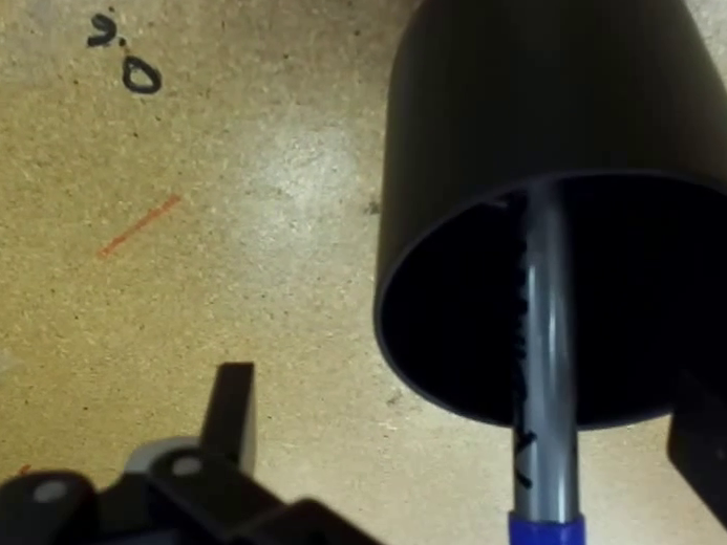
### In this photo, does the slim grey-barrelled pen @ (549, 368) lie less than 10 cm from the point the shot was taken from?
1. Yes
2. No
2

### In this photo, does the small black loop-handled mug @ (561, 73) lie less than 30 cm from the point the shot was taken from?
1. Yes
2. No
1

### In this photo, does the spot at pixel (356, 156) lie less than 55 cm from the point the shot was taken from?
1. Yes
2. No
1

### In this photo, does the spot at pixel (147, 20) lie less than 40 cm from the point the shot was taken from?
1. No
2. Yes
2

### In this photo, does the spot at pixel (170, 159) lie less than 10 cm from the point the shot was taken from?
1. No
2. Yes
1

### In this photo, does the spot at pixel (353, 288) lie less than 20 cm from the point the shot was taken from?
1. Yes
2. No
2

